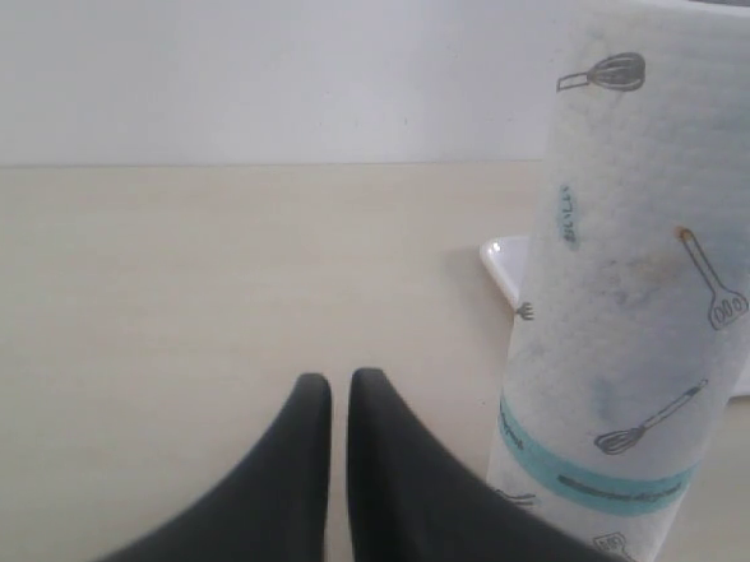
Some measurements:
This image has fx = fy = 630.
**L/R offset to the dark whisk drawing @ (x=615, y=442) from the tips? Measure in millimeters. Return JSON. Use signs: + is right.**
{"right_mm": 98}

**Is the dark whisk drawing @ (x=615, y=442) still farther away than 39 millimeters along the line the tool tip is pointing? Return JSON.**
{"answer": true}

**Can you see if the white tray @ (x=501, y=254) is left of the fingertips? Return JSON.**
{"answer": false}

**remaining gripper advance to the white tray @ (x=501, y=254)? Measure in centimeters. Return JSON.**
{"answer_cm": 38.0}

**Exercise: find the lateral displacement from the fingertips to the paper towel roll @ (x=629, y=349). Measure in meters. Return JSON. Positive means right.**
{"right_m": 0.093}

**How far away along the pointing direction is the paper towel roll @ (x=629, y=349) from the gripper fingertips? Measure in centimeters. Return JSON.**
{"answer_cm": 8.4}

